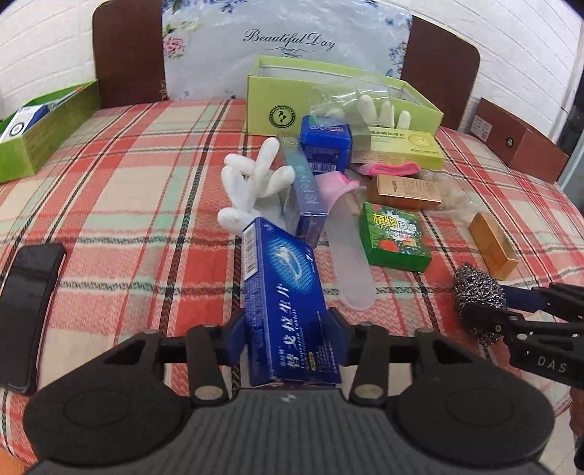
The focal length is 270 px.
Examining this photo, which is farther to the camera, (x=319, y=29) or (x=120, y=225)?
(x=319, y=29)

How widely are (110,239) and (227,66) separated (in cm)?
40.2

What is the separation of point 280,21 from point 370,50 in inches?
7.25

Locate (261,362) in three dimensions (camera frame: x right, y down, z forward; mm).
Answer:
(-12, 51, 111)

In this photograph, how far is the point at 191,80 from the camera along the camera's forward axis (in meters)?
0.433

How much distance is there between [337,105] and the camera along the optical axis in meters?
0.296

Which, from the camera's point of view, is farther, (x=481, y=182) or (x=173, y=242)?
(x=481, y=182)

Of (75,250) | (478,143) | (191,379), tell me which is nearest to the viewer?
(191,379)

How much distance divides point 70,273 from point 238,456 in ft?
0.733

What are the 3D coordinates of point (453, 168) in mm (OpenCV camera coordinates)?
(281, -133, 385)

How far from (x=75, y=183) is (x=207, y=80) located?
326 millimetres

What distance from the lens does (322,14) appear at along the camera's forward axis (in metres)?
0.358

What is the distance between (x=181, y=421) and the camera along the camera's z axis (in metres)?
0.048

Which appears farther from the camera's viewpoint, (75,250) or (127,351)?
(75,250)

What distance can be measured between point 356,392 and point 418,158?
295mm

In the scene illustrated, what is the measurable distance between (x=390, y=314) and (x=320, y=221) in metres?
0.088

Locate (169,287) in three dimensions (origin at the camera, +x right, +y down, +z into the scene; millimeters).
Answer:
(-86, 30, 184)

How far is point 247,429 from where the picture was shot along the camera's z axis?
48 mm

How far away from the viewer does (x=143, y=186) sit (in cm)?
25.8

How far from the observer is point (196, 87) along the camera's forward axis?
447mm

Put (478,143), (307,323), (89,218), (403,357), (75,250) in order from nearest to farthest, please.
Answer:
1. (403,357)
2. (307,323)
3. (75,250)
4. (89,218)
5. (478,143)

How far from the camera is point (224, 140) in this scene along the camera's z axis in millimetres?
335

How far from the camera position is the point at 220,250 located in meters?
0.214
